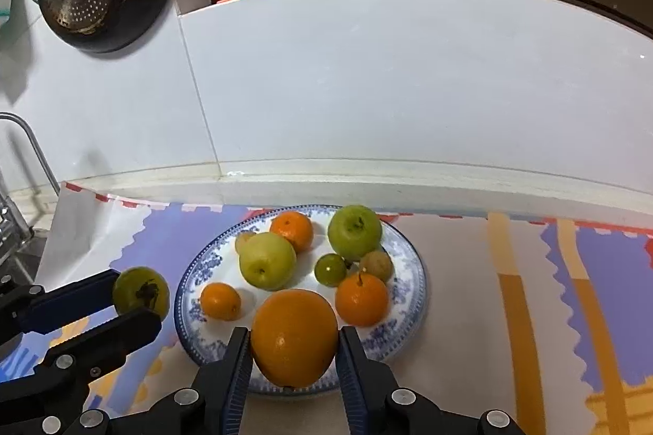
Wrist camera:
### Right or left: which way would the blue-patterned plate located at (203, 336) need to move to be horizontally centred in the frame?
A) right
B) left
A

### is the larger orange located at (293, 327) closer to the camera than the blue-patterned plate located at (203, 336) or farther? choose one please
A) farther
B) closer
B

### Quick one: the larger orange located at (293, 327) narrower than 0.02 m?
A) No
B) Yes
A

